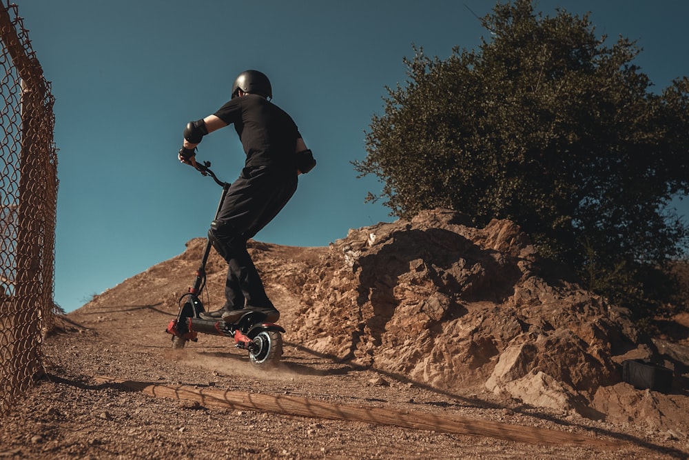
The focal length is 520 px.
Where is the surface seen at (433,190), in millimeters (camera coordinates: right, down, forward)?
(2369, -1051, 13930)

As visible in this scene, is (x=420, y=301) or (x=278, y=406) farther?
(x=420, y=301)

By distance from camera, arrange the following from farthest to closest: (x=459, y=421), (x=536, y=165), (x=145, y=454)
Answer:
(x=536, y=165)
(x=459, y=421)
(x=145, y=454)

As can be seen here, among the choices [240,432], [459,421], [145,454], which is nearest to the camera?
[145,454]

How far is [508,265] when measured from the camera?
9.01m

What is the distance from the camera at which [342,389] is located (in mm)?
6398

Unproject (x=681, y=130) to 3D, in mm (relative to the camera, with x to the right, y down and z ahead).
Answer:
(9234, -2735, 14250)

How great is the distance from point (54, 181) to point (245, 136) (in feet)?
15.4

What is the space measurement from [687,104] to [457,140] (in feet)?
21.6

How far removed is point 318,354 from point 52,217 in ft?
16.3

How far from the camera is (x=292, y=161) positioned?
18.3ft

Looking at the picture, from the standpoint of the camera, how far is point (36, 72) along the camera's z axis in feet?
16.7

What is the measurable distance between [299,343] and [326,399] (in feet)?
13.8

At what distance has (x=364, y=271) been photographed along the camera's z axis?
8.66 meters

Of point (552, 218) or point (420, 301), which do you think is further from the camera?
point (552, 218)

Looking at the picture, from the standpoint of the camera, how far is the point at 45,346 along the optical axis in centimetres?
715

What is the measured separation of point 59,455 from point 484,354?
585 cm

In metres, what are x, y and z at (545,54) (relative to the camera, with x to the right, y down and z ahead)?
(5.53, -4.84, 14.33)

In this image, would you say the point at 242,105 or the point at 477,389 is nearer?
the point at 242,105

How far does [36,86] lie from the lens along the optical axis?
5.16m

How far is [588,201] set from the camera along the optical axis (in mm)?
14633

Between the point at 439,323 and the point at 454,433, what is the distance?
3.48 metres

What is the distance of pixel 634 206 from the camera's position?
1448cm
